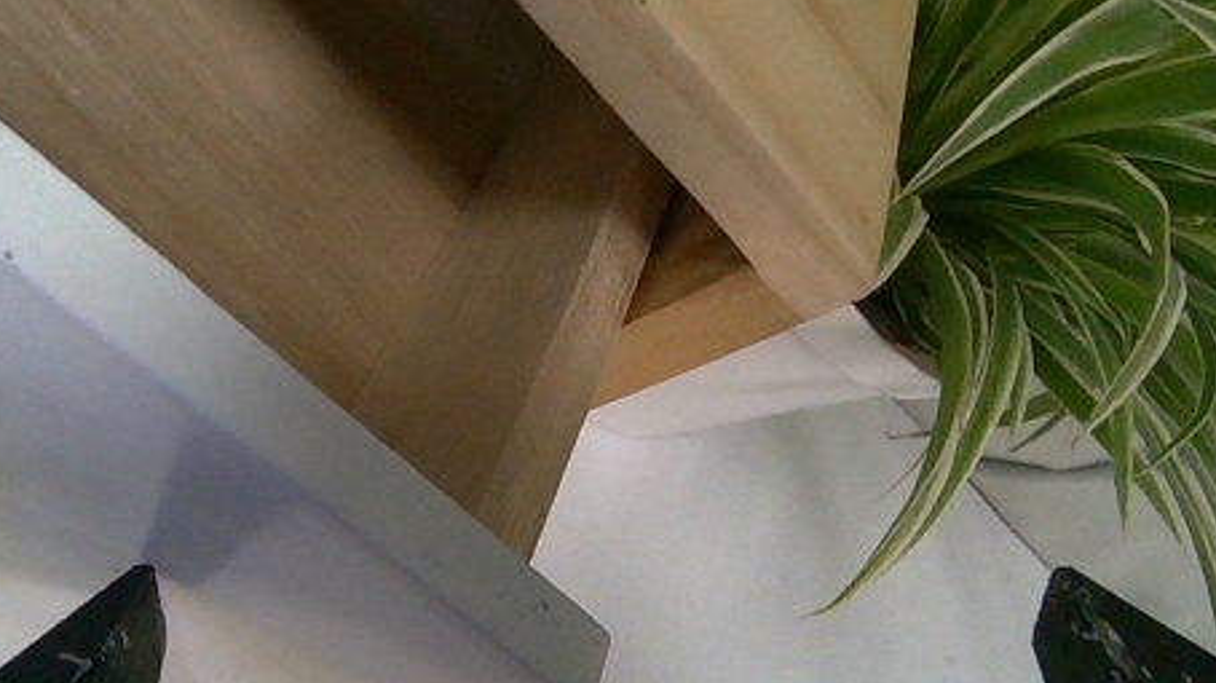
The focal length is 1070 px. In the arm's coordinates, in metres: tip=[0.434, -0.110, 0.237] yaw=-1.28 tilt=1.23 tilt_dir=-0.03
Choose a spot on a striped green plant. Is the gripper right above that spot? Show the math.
Striped green plant: pixel (1136, 103)
Going straight down, the gripper lands at: (577, 594)
Error right in the image ≈ 0.146 m
Error up in the image ≈ 0.141 m
Image right, in the arm's axes = (cos(yaw), sin(yaw)) = (cos(-1.28), sin(-1.28)) = (0.287, -0.958)
Image up, in the arm's axes = (-sin(yaw), cos(yaw)) = (0.958, 0.287)
Move = error right × image right + error up × image up = 0.146 × (0.287, -0.958) + 0.141 × (0.958, 0.287) = (0.177, -0.099) m
Goal = tip + move = (0.434, -0.110) + (0.177, -0.099) = (0.611, -0.209) m
Distance to move = √(0.177² + (-0.099)²) = 0.203 m
Lined up (within 0.02 m)? 0.203 ≥ 0.02, so no
